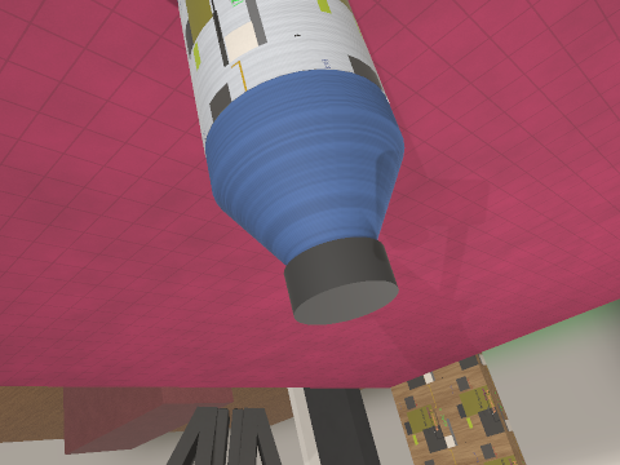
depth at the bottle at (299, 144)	14.3 cm
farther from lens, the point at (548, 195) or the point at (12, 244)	the point at (548, 195)
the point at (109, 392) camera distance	222.2 cm
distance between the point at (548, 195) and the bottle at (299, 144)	38.6 cm
